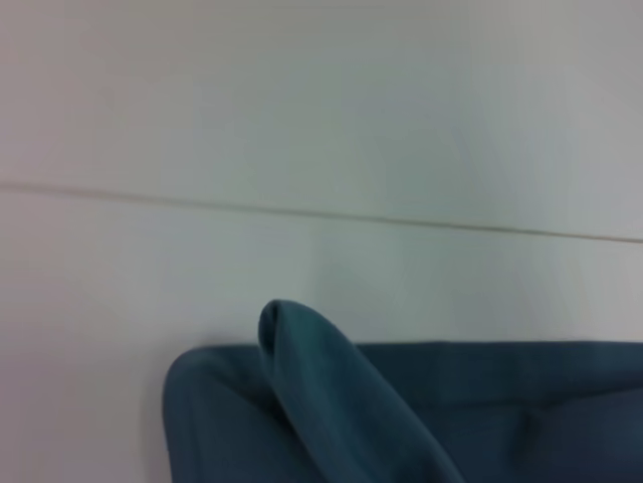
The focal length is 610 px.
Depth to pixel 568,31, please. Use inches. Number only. 24.1
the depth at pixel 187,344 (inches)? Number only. 12.8
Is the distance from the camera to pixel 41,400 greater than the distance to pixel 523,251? nope
